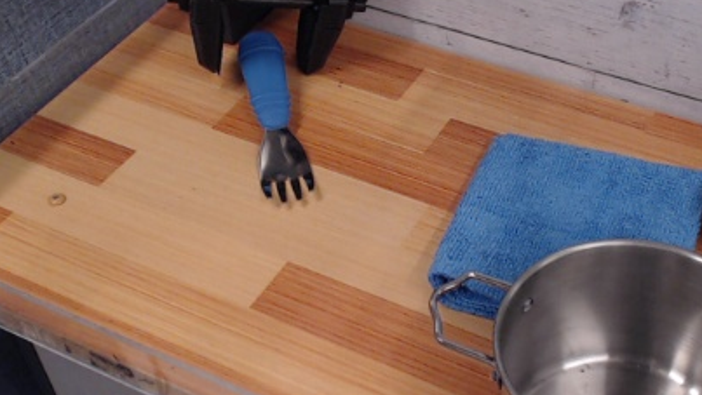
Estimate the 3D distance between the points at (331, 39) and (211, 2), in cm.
6.7
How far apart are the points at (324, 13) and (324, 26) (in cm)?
0.9
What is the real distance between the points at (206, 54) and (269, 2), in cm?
4.3
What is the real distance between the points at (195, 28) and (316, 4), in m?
0.063
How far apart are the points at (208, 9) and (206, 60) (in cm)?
3.4
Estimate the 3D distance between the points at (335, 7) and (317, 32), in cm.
2.0
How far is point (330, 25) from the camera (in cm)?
55.0
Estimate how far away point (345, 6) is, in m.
0.543
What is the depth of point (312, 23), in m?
0.568
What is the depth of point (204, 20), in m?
0.530
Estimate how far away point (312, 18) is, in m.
0.568
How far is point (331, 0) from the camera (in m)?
0.540
